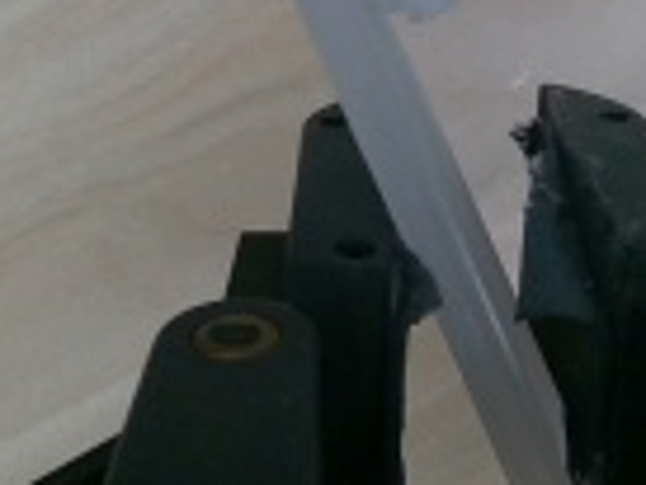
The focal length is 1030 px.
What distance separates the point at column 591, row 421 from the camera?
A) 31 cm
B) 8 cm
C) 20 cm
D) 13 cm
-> B)
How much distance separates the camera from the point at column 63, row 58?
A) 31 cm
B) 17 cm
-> B)
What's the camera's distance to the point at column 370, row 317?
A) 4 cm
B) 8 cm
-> B)
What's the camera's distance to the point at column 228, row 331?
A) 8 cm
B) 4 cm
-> A)
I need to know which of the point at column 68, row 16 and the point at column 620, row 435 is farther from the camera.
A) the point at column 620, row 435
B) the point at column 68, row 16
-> B)
